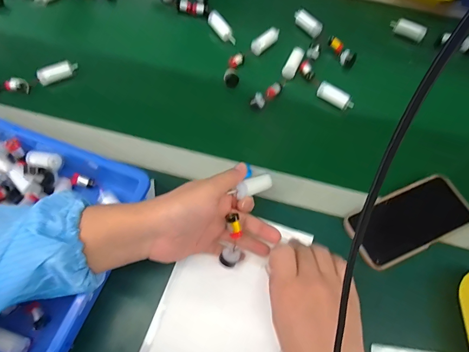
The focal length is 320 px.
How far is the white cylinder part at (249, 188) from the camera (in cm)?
35.9
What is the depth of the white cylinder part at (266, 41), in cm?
53.8
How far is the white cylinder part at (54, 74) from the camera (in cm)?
49.6
